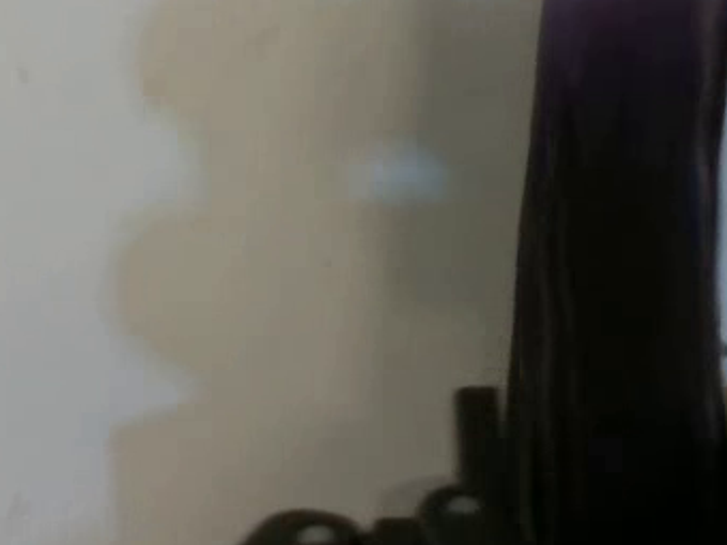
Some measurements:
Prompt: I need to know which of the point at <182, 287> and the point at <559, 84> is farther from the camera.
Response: The point at <182, 287>

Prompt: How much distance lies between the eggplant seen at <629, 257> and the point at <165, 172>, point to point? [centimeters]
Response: About 10.2 cm

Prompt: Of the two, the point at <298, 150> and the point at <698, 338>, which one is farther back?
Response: The point at <298, 150>

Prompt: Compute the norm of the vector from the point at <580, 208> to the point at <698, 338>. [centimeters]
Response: About 2.2 cm

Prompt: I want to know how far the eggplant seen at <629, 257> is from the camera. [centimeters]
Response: About 16.4 cm

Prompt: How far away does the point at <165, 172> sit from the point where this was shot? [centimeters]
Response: About 23.7 cm

